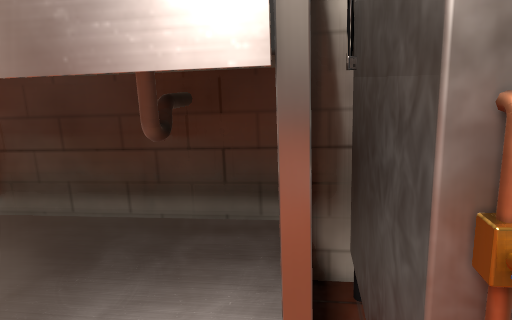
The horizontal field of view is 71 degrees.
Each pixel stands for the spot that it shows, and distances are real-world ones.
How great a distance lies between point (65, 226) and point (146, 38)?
2.798 ft

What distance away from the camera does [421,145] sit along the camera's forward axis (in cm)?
33.8

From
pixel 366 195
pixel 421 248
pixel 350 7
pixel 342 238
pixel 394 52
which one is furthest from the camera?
pixel 342 238

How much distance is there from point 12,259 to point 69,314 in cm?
32.5

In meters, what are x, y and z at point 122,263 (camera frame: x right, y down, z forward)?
(-0.296, 0.230, 0.801)

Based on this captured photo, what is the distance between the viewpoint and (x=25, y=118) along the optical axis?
3.591 feet

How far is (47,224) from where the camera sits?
1.050m

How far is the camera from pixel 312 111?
0.964 metres

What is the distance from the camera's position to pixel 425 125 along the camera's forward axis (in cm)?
32.6

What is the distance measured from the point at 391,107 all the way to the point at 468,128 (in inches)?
7.00

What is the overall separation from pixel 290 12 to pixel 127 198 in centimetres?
90.0

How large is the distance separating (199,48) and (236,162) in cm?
67.8

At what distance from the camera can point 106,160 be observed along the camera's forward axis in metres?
1.085

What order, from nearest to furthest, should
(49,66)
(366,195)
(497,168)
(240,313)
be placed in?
(497,168), (49,66), (240,313), (366,195)

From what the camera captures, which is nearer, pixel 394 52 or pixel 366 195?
pixel 394 52

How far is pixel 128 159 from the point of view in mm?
1074

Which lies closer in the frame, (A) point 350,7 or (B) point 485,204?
(B) point 485,204

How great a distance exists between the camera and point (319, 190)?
1008mm

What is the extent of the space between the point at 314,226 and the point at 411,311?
0.658m

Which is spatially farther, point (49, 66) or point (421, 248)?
point (49, 66)

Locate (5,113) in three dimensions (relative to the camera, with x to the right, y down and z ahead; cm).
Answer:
(-76.4, -14.2, 110.1)

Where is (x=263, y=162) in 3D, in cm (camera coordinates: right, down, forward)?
(2.1, 0.7, 101.5)

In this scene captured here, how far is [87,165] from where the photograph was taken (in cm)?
109.8
